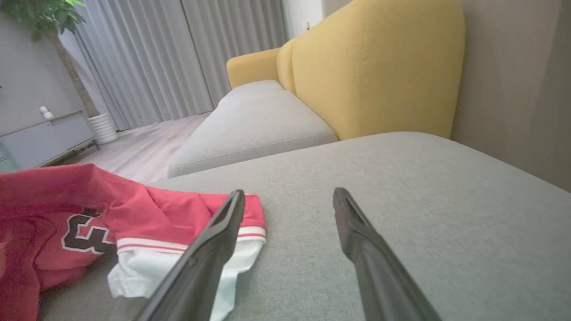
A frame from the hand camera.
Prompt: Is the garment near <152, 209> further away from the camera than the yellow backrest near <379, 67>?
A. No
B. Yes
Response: A. No

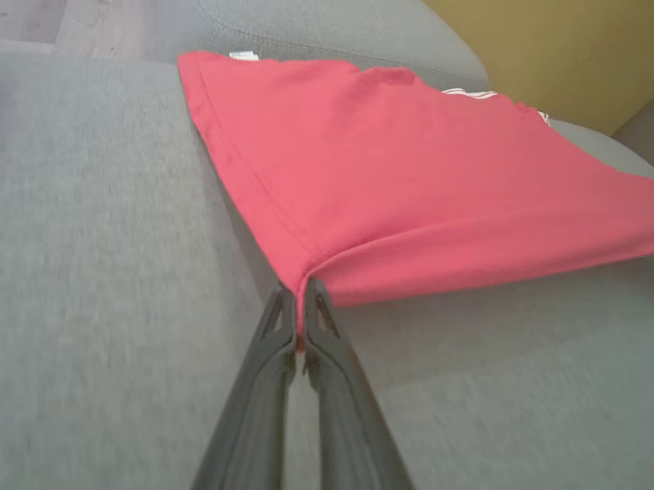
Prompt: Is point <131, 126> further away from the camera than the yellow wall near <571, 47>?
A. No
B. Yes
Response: A. No

